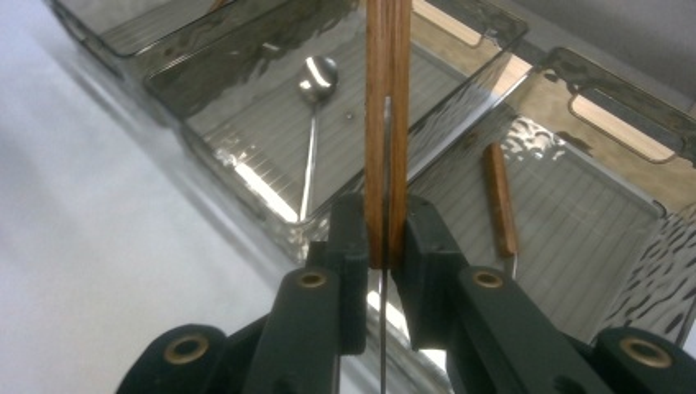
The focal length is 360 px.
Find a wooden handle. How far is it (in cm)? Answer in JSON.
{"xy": [494, 160], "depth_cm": 29.0}
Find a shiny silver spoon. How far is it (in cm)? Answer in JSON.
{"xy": [317, 82], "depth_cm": 32.1}
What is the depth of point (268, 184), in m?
0.29
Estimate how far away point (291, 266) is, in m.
0.26
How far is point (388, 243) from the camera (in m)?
0.09
